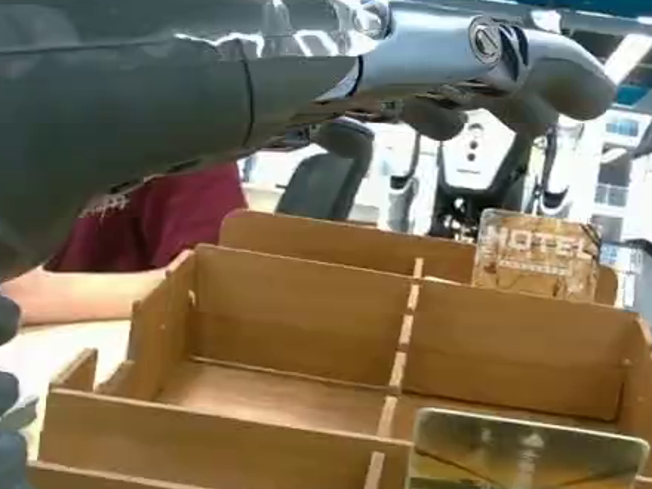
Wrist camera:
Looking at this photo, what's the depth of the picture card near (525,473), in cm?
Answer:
12 cm or so.
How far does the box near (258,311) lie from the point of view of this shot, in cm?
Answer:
Maybe 25 cm.
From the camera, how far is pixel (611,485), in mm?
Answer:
About 118 mm from the camera.
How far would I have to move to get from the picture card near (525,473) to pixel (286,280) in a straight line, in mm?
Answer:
About 139 mm.
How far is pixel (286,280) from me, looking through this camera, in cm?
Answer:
It's 25 cm away.
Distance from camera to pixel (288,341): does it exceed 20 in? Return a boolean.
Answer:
false
